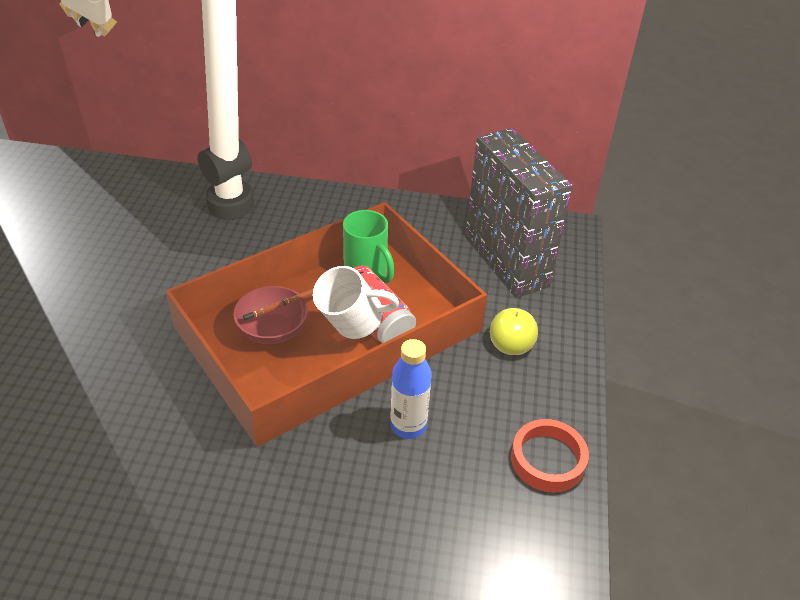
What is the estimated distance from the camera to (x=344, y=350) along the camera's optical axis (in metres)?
1.16

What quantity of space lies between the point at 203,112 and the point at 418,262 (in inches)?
25.25

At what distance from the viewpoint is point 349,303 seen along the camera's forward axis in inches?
45.41

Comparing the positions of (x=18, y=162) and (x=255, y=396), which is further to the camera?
(x=18, y=162)

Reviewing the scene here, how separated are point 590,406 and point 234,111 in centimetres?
69.4

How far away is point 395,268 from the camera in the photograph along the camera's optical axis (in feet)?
4.25

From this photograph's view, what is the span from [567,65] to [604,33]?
0.08m

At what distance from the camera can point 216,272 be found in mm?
1169

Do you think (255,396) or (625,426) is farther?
(625,426)

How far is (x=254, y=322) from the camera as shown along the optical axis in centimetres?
119.2

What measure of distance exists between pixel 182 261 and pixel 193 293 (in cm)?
14.7

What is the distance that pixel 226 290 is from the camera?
1.20 metres

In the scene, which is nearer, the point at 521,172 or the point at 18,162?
the point at 521,172

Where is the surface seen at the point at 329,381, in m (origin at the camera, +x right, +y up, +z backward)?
(-0.093, -0.107, -1.050)

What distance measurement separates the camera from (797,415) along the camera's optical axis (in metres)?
1.91

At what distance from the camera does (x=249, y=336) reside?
1134 millimetres

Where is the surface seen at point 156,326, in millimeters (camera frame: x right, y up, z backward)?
(-362, -39, -1190)
